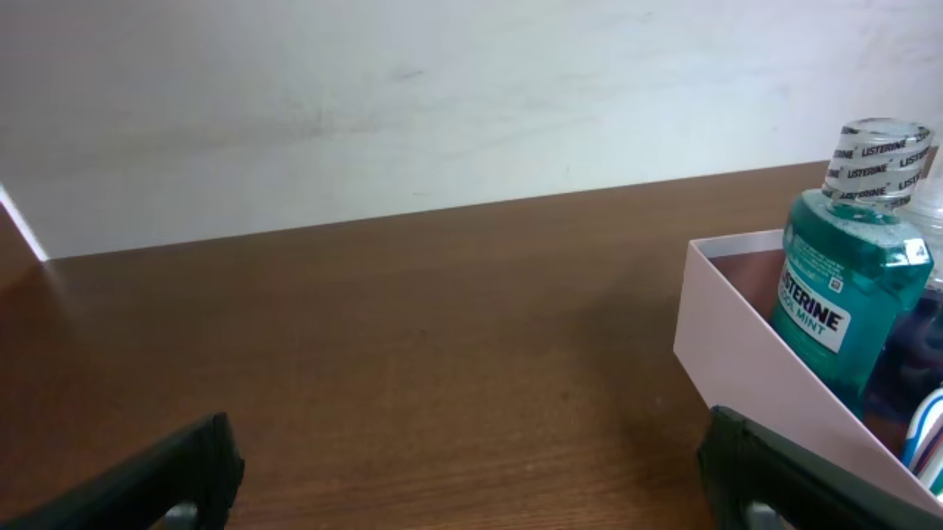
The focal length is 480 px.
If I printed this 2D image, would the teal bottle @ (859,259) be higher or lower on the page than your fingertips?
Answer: Higher
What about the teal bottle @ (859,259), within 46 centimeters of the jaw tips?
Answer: Yes
